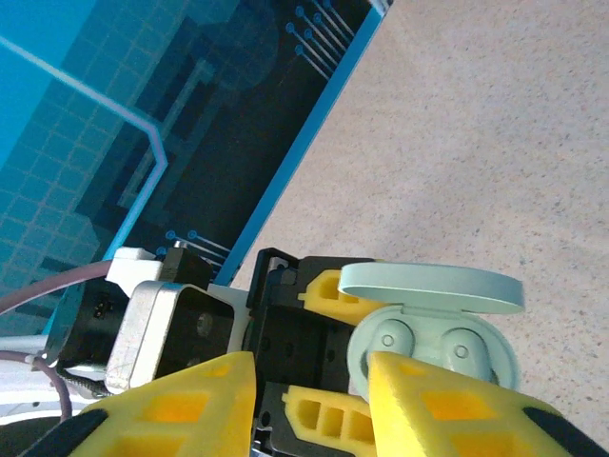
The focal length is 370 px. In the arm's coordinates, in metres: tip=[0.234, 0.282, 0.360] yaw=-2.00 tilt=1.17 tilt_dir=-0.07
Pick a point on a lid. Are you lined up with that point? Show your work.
Lid: pixel (444, 288)
Going straight down, the gripper lands at: (576, 443)
Gap right in the picture ≈ 0.028 m (as if seen from straight overhead; perspective puts the point's pixel left of the landing spot)
Gap up in the picture ≈ 0.024 m
Picture right, in the arm's axes = (cos(yaw), sin(yaw)) = (cos(-2.00), sin(-2.00)) = (-0.416, -0.909)
Picture up, in the arm's axes = (-sin(yaw), cos(yaw)) = (0.909, -0.416)
Move = gap right × picture right + gap up × picture up = 0.028 × (-0.416, -0.909) + 0.024 × (0.909, -0.416) = (0.010, -0.035) m
Target = tip + move = (0.234, 0.282) + (0.010, -0.035) = (0.244, 0.247) m
Length of the move = √(0.010² + (-0.035)²) = 0.036 m
Lined up (within 0.02 m)? 0.036 ≥ 0.02, so no
